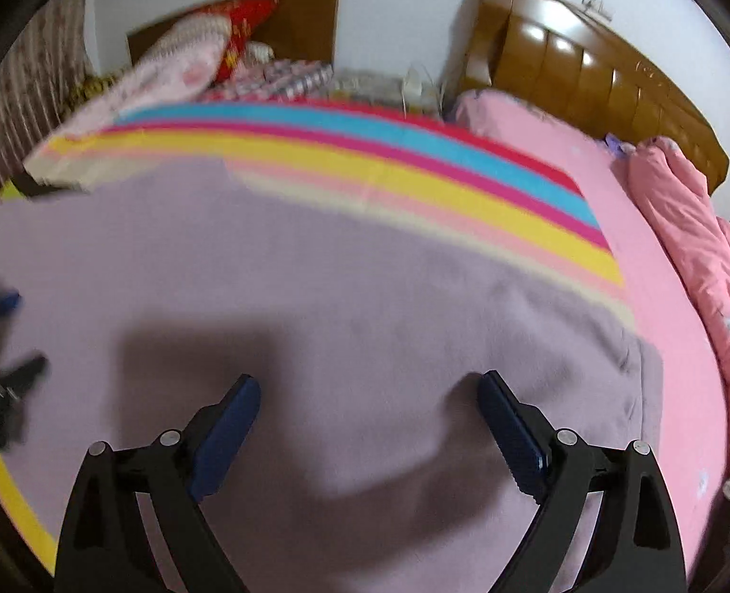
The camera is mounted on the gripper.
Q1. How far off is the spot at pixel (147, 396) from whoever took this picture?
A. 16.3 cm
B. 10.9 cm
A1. B

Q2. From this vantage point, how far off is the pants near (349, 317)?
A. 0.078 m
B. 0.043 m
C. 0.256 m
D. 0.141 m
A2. D

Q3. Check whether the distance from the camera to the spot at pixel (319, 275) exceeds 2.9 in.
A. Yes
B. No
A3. A

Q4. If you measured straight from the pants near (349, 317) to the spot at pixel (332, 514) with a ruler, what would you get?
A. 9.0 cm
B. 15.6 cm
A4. A

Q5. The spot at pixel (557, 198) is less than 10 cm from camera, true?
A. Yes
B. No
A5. B

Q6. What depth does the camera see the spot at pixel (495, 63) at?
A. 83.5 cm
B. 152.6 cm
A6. A

